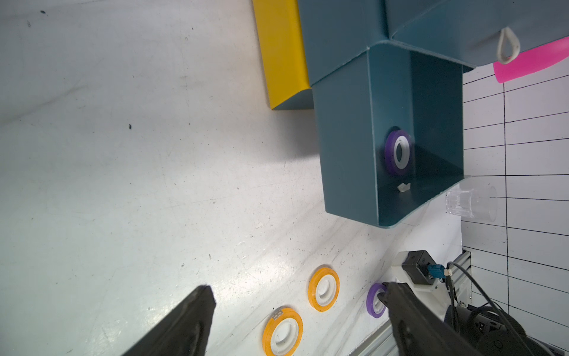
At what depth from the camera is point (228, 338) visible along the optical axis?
0.21 meters

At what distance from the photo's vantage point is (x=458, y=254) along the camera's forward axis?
0.63 m

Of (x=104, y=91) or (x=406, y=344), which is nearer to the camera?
(x=406, y=344)

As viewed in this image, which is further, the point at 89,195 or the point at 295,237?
the point at 295,237

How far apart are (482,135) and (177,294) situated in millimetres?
817

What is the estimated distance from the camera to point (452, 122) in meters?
0.24

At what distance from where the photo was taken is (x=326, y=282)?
30.0cm

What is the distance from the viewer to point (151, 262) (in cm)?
17.5

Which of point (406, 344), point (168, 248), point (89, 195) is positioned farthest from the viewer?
point (168, 248)

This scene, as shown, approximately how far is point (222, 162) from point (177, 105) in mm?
63

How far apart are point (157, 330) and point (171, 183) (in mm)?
142

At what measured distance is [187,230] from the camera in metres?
0.19

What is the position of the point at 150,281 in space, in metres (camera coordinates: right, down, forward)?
(-0.125, 0.084, 0.174)

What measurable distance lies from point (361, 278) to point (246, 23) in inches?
15.40

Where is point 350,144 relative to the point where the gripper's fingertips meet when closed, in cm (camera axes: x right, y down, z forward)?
(4.4, -7.5, 5.7)

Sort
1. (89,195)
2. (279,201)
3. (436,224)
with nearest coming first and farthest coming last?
(89,195) < (279,201) < (436,224)

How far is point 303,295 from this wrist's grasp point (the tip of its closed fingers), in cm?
20.7

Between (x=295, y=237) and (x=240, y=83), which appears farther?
(x=295, y=237)

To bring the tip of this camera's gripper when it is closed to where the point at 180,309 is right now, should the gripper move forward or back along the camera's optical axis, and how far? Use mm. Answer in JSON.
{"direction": "back", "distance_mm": 20}

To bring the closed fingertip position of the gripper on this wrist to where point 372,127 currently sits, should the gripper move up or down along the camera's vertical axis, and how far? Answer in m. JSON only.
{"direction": "up", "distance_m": 0.083}

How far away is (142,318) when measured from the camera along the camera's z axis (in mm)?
172

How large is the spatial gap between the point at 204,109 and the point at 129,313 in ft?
0.59

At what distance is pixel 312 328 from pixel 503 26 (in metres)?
0.35

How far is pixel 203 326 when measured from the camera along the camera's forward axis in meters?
0.09

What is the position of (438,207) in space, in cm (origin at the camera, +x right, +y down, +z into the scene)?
(39.5, 7.3, 54.0)

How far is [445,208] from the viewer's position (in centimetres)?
56.5

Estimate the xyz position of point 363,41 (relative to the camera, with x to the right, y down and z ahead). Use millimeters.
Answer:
(43, -79, 122)
